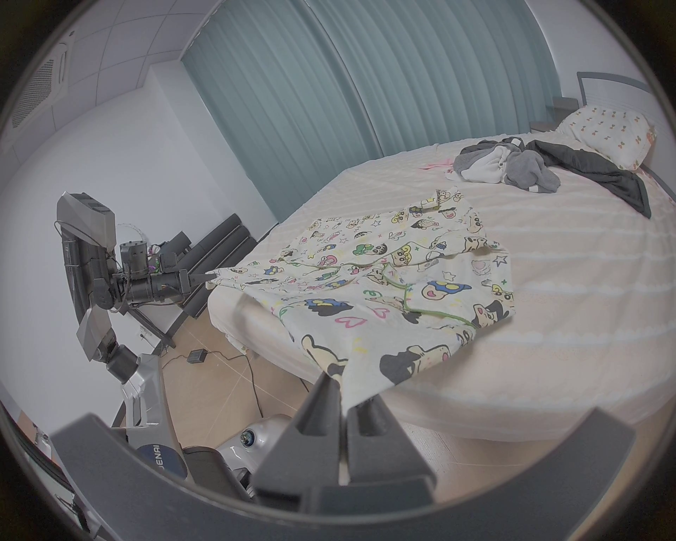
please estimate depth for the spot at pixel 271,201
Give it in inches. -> 89.5
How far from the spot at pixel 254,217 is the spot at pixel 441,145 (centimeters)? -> 218.7
